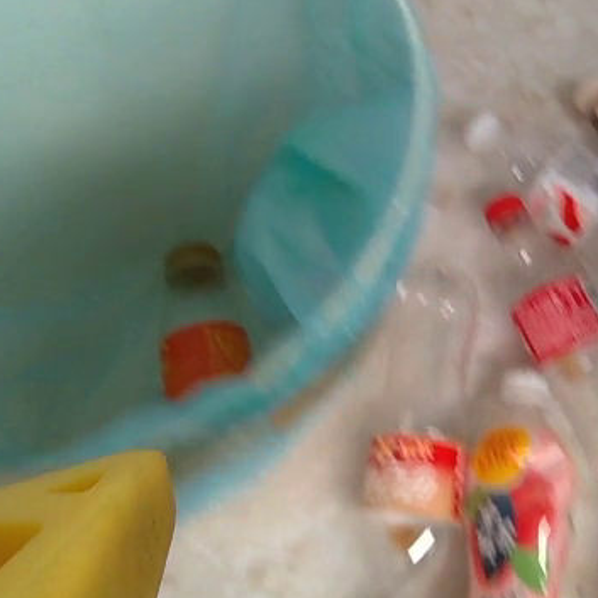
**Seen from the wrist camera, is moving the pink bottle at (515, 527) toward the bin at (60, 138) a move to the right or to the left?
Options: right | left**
left

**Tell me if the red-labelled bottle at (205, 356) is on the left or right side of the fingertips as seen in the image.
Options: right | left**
left

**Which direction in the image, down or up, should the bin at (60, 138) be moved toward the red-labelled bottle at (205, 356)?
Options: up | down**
down

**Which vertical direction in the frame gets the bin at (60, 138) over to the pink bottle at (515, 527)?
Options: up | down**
down

